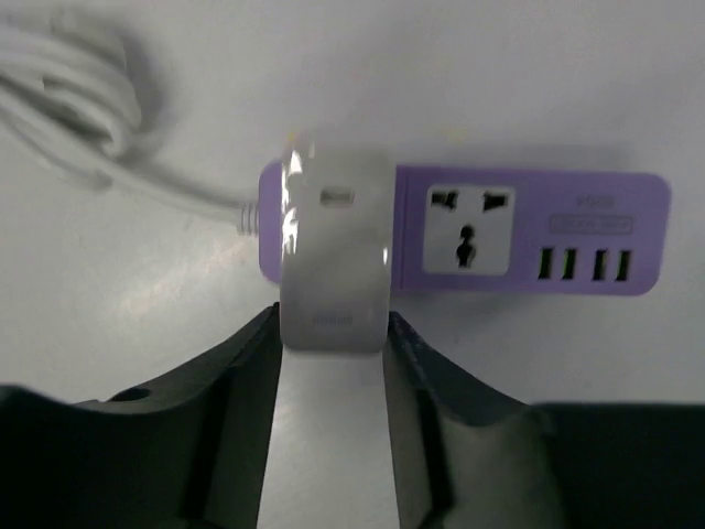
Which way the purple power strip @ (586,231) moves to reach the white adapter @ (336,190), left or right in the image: left.
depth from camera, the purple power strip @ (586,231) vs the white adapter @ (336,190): farther
